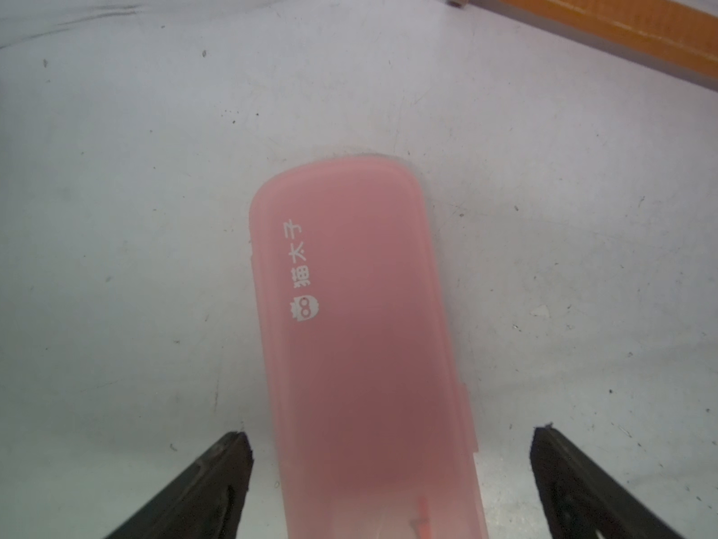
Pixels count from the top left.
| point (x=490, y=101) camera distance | 14.5 cm |
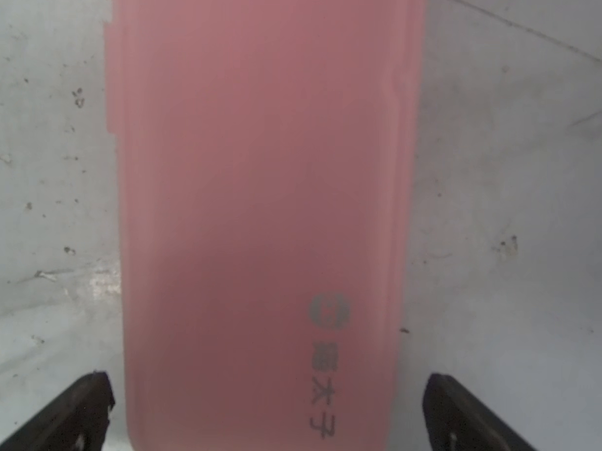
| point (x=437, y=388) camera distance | 10.2 cm |
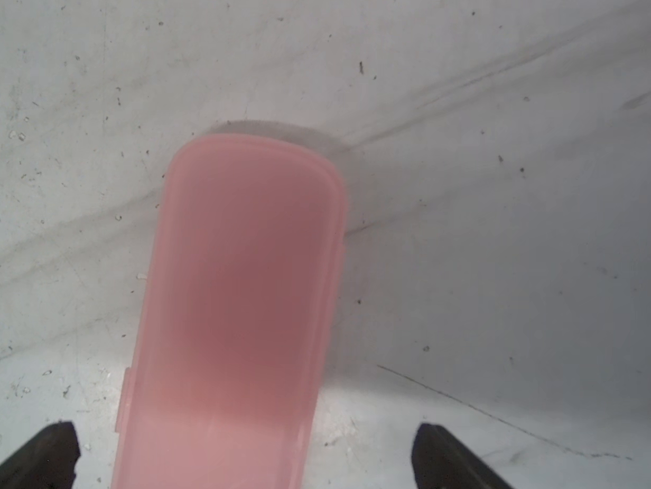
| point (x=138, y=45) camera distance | 14.9 cm |
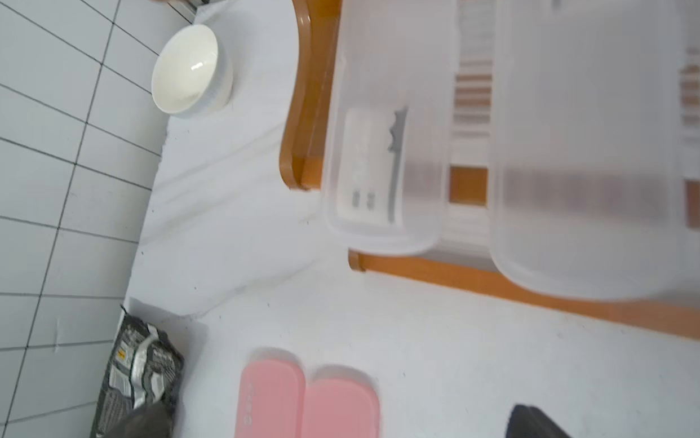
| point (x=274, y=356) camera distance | 42.4 cm |
